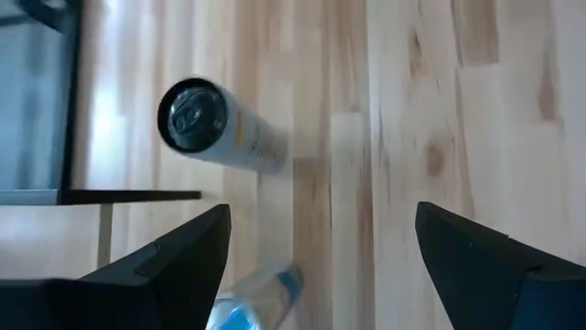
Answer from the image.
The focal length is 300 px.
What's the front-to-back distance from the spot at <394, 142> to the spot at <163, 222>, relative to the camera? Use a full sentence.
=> From the camera, the spot at <163, 222> is more distant than the spot at <394, 142> by 5.4 cm.
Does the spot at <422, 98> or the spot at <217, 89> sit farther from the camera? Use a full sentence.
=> Given the spot at <422, 98> and the spot at <217, 89>, the farther one from the lens is the spot at <422, 98>.
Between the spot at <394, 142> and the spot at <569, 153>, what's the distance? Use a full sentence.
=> A straight line from the spot at <394, 142> to the spot at <569, 153> would be 16.4 cm long.
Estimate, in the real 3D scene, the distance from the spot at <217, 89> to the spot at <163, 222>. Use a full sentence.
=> The straight-line distance between the spot at <217, 89> and the spot at <163, 222> is 24.3 cm.
